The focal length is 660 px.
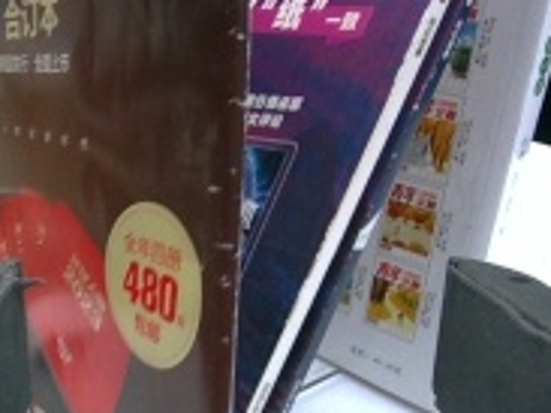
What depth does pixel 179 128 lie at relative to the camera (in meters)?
0.152

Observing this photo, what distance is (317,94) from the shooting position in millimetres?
224

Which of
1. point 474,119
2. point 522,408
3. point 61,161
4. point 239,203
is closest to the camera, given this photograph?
point 522,408

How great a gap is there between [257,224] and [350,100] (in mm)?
52

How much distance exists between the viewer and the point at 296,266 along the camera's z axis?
0.218 meters

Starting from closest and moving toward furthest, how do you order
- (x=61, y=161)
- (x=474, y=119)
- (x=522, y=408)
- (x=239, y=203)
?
1. (x=522, y=408)
2. (x=239, y=203)
3. (x=61, y=161)
4. (x=474, y=119)

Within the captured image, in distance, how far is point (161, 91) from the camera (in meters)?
0.156

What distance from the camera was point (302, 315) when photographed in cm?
21.8

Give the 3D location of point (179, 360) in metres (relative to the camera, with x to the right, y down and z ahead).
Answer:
(-0.024, 0.039, 0.161)

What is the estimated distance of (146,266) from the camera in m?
0.167

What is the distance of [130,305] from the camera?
174 mm

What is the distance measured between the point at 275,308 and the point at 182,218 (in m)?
0.077

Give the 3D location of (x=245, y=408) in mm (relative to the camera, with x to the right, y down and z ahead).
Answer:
(-11, 69, 221)

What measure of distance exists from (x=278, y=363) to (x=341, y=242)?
0.150 ft

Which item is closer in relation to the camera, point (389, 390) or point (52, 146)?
point (52, 146)

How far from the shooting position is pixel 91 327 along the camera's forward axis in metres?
0.191

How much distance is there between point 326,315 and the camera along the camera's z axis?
22.1cm

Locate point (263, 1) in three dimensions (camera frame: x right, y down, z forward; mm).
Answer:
(-5, -75, 247)

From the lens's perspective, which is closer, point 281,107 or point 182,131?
point 182,131

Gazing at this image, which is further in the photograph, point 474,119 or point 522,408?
point 474,119

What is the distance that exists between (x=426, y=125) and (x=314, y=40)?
0.065 m

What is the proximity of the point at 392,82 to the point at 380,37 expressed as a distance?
0.63 inches

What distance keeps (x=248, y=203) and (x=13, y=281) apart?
147 millimetres
